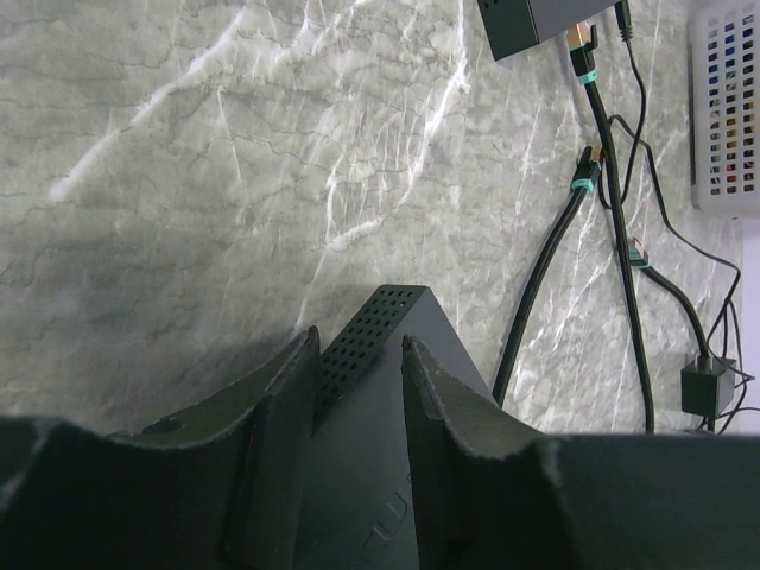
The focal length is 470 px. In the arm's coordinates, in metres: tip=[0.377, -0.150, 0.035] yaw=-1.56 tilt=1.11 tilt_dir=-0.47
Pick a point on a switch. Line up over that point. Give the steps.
Switch: pixel (386, 344)
Spot straight below the gripper: (318, 339)
Gap right in the image ~ 0.015 m
Gap up in the image ~ -0.002 m
Image right, in the arm's axes = (cos(yaw), sin(yaw)) = (cos(-1.56), sin(-1.56)) = (0.011, -1.000)
Image up, in the arm's axes = (-sin(yaw), cos(yaw)) = (1.000, 0.011)
Move = gap right * image right + gap up * image up = 0.015 * (0.011, -1.000) + (-0.002) * (1.000, 0.011) = (-0.002, -0.015) m
Target = tip + move = (0.377, -0.150) + (-0.002, -0.015) = (0.375, -0.165) m
Length of the move = sqrt((-0.002)**2 + (-0.015)**2) = 0.015 m
Already lined up (within 0.02 m)? 0.015 < 0.02, so yes
